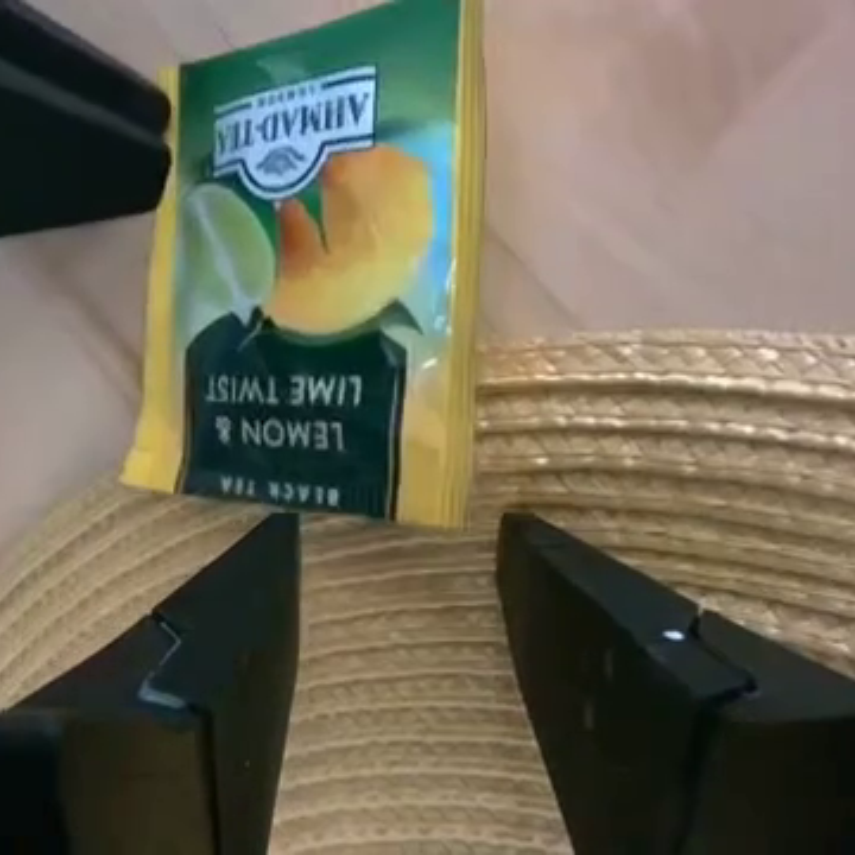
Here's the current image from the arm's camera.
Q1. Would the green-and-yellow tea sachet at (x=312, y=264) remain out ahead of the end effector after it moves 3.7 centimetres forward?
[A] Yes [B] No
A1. [B] No

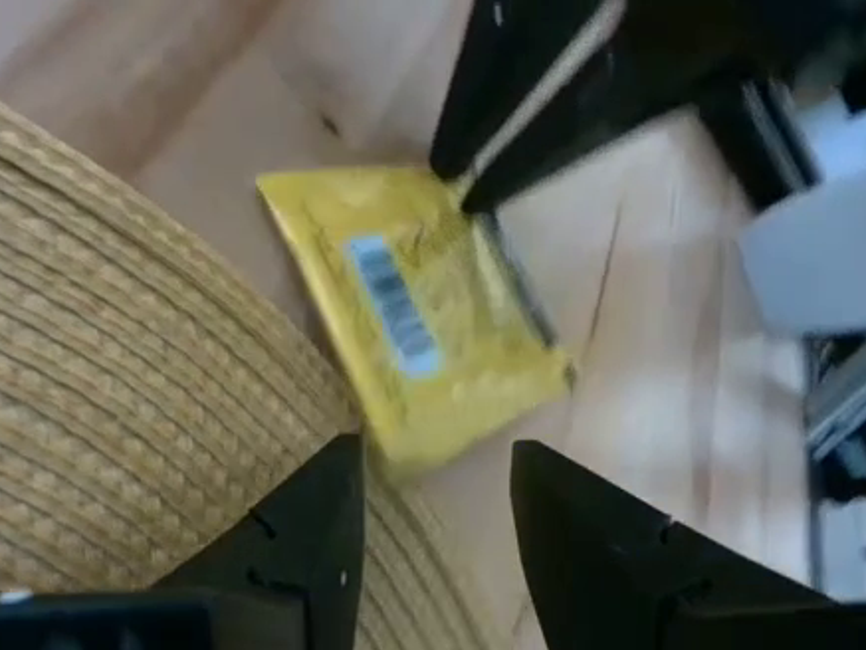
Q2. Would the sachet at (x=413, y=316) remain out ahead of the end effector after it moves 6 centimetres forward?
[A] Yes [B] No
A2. [B] No

